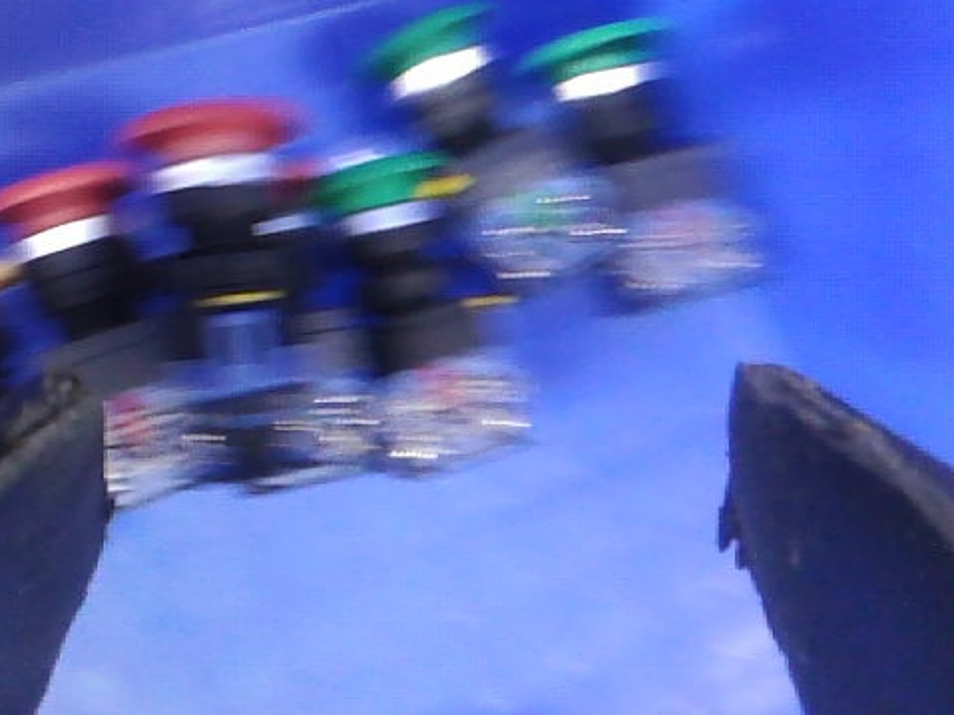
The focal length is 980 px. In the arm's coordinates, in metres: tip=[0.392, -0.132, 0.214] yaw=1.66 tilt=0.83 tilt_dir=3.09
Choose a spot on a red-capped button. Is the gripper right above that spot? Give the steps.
Red-capped button: pixel (62, 196)
Spot straight below the gripper: (297, 595)
Offset right in the picture: about -0.059 m
Offset up in the picture: about 0.071 m
Picture right, in the arm's axes = (cos(yaw), sin(yaw)) = (cos(1.66), sin(1.66)) = (-0.089, 0.996)
Picture up, in the arm's axes = (-sin(yaw), cos(yaw)) = (-0.996, -0.089)
Move = offset right * picture right + offset up * picture up = -0.059 * (-0.089, 0.996) + 0.071 * (-0.996, -0.089) = (-0.065, -0.065) m
Target = tip + move = (0.392, -0.132) + (-0.065, -0.065) = (0.327, -0.197) m
Distance to move = sqrt((-0.065)^2 + (-0.065)^2) = 0.092 m
Lined up (within 0.02 m)? 0.092 >= 0.02, so no
